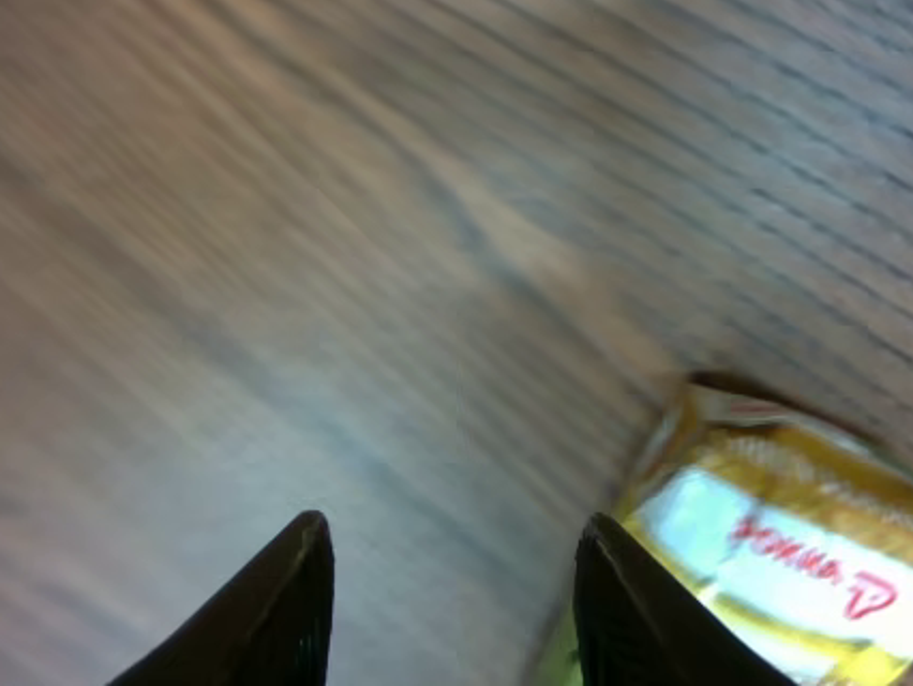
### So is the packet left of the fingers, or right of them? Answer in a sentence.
The lateral correction needed for the packet is to the right.

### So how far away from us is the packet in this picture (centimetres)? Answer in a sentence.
Seen from the camera, the packet lies at a depth of 13.0 cm.

